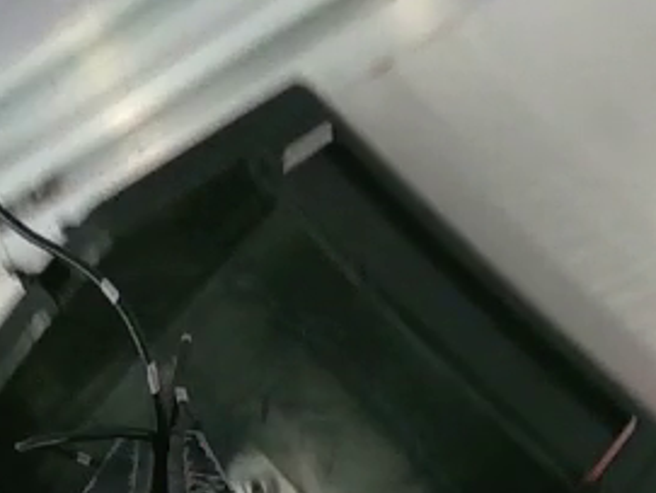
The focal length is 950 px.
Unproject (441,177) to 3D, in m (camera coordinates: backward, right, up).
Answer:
(-0.242, 0.027, 0.016)

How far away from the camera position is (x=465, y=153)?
0.791ft

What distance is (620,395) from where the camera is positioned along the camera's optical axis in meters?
0.200

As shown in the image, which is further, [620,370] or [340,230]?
[620,370]

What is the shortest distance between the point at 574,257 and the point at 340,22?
8.3 centimetres

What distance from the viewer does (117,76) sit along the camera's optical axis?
0.902 ft

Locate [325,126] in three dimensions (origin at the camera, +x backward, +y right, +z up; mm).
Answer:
(-207, -1, 25)

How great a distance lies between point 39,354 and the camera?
0.188m

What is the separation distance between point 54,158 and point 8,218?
2.3 cm

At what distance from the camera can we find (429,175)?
0.243 metres

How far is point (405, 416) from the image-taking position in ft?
0.813

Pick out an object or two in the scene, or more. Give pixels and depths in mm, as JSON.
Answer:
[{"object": "black bin", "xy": [407, 385], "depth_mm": 248}]

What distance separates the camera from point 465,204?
24.1 cm

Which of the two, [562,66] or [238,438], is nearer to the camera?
[562,66]

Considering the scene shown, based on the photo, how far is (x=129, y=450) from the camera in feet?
0.421

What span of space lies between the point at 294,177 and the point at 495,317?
0.162ft

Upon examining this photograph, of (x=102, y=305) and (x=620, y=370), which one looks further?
(x=620, y=370)

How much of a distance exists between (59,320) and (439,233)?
8.0cm
